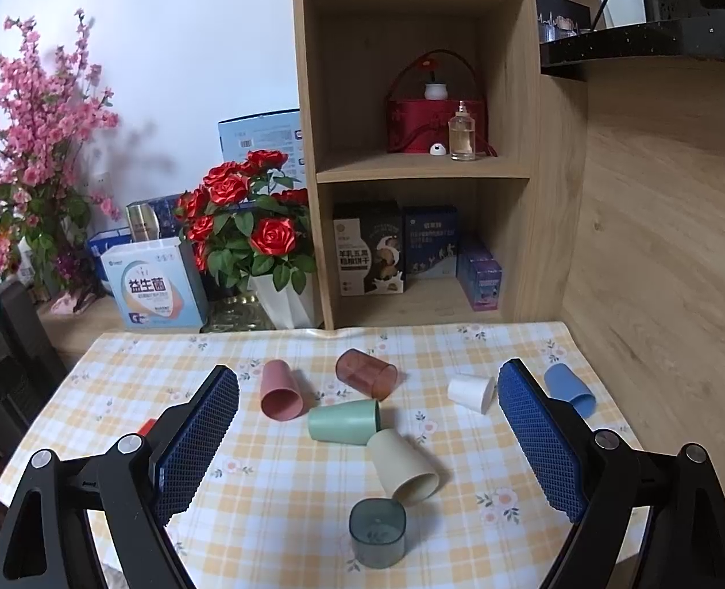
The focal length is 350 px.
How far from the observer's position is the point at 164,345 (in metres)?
0.779

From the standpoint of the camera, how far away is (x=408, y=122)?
2.508 ft

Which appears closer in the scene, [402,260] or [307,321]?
[307,321]

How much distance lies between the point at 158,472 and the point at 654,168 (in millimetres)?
642

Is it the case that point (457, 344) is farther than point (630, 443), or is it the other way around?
point (457, 344)

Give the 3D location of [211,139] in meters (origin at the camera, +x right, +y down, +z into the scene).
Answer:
(-0.453, -0.457, 0.924)

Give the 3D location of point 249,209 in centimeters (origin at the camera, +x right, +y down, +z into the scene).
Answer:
(-20.3, -15.1, 60.3)

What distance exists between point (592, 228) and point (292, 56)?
0.868 meters

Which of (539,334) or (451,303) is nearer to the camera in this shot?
(539,334)

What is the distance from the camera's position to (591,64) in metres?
0.472

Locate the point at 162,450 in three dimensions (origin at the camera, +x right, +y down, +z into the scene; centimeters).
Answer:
(-4.8, 3.9, 7.1)

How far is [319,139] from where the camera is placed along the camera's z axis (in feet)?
2.197

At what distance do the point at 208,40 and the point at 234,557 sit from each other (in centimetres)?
119.1

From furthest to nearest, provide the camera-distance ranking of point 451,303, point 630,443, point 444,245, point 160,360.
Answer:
point 444,245
point 451,303
point 160,360
point 630,443

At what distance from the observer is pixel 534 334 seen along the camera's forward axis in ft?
2.401

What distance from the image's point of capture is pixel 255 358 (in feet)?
2.406

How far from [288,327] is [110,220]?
2.770ft

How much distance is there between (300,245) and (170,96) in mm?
705

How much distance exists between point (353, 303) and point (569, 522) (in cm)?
73.8

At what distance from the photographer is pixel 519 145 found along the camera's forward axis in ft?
2.093

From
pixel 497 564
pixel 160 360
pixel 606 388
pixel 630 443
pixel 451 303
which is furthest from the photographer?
pixel 451 303

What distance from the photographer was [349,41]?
76.5 centimetres

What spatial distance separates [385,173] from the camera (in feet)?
2.026
